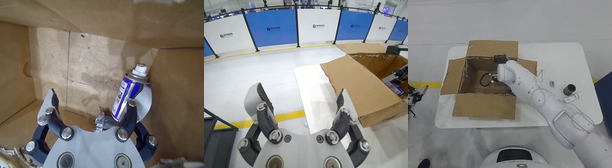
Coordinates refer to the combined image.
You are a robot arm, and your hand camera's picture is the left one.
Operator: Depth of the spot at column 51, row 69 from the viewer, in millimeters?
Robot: 211mm
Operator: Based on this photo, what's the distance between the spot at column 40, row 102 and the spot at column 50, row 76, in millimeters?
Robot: 112mm
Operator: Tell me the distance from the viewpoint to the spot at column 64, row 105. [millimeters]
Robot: 229mm
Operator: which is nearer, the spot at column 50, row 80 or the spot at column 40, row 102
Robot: The spot at column 50, row 80
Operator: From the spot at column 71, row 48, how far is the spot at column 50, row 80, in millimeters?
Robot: 115mm
